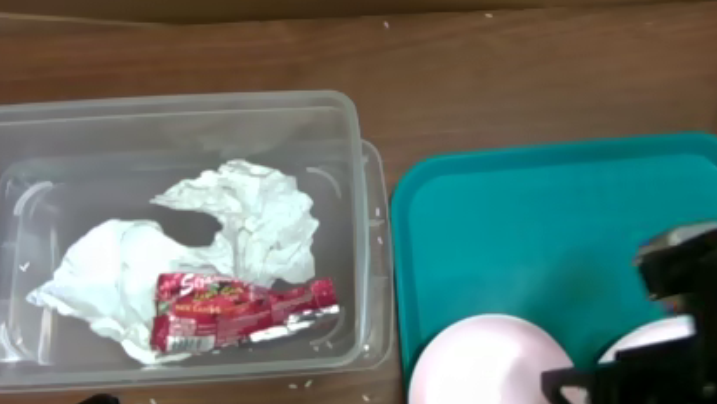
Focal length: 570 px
[INFO] depth to pixel (x=418, y=108): 49.9 cm
[INFO] crumpled paper napkins pixel: (x=251, y=209)
